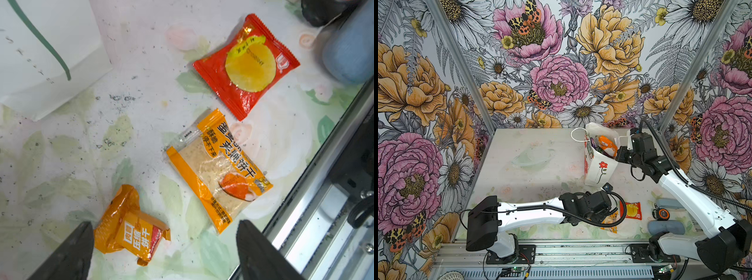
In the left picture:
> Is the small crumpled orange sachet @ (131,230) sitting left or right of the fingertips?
left
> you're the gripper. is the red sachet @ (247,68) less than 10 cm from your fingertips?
no
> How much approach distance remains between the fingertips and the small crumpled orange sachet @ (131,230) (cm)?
roughly 7.0 cm
